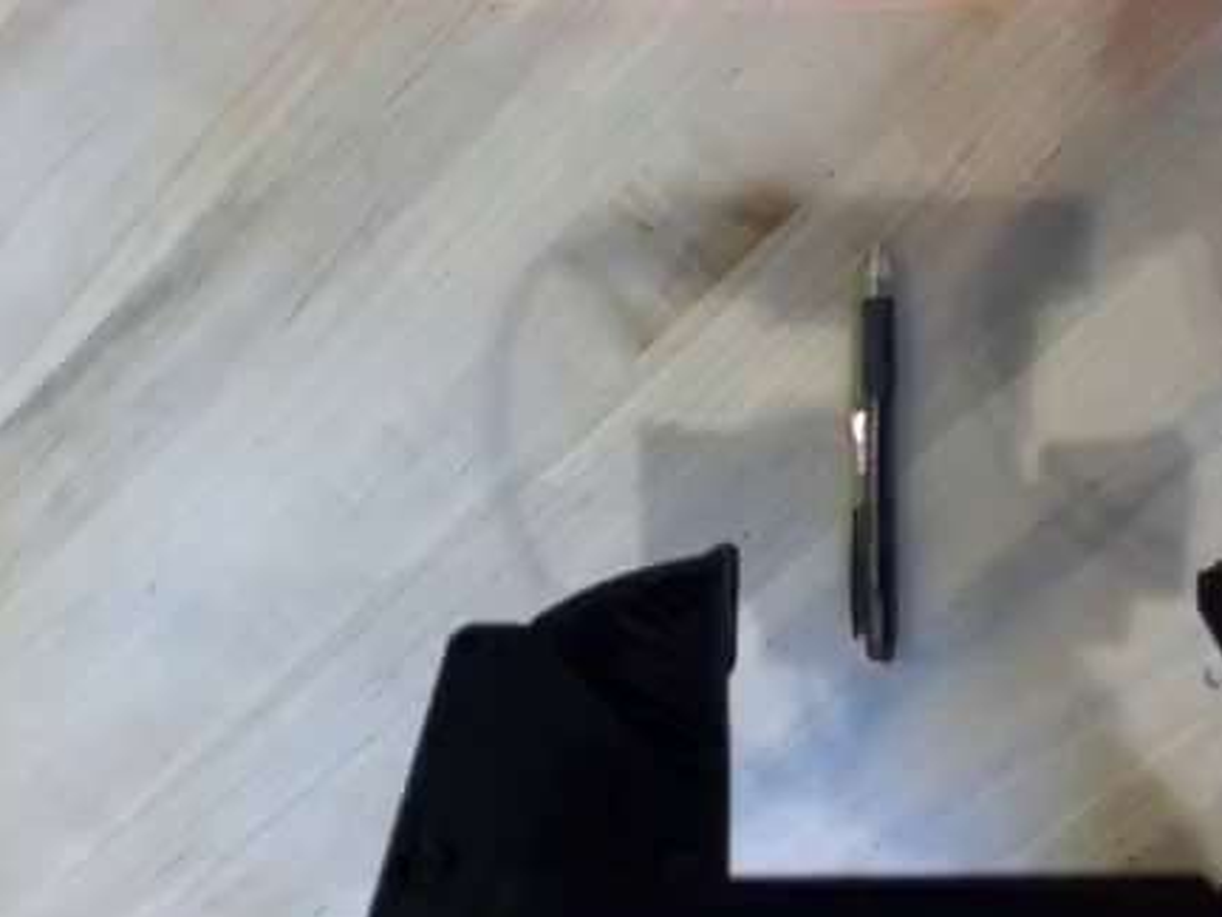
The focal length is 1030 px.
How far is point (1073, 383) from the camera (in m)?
0.356
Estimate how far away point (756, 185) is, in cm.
35.2
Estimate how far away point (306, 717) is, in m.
0.393
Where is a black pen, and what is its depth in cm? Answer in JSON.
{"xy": [872, 408], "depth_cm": 35.6}
